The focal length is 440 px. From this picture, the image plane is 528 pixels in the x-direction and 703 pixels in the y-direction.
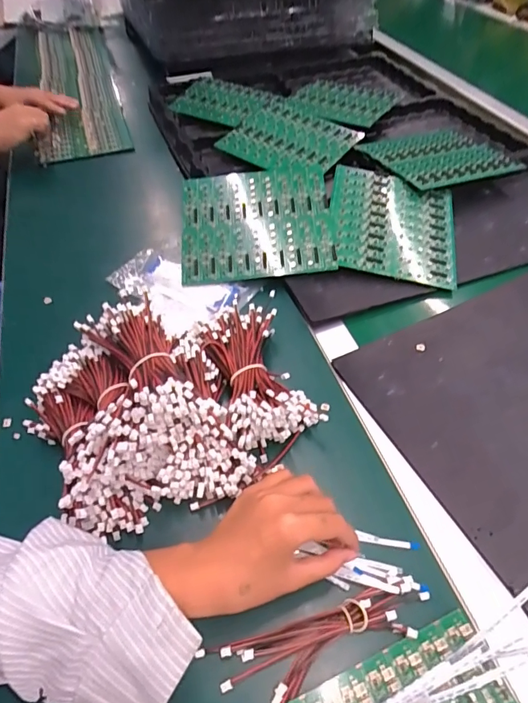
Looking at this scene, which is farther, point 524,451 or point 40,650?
point 524,451

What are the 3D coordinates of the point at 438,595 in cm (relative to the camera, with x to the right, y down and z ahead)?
(13.5, 18.9, 34.2)

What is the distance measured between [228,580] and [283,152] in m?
0.655

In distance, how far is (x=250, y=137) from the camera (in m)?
0.760

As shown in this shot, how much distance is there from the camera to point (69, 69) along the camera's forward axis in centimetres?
120.6

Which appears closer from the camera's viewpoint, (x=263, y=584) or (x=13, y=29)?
(x=263, y=584)

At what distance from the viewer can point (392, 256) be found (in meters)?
0.566

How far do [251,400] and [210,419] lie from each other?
0.042 meters

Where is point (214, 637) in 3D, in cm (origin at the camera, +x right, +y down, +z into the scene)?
(-3.7, 21.2, 32.7)

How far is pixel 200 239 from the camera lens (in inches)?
22.76

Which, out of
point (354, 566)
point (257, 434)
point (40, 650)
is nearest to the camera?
point (40, 650)

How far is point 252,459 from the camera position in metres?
0.397

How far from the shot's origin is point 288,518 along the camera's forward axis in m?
0.298

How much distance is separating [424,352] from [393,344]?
0.035 m

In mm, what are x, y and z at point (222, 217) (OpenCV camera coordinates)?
(-56, -180, 592)

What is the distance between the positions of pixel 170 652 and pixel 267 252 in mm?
434

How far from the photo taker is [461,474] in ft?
1.317

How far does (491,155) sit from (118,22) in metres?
1.026

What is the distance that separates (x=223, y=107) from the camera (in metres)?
0.855

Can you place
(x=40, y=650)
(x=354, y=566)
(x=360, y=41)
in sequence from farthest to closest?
(x=360, y=41), (x=354, y=566), (x=40, y=650)

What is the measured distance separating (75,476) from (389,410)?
11.67 inches

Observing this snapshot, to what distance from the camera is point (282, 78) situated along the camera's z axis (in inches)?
35.83
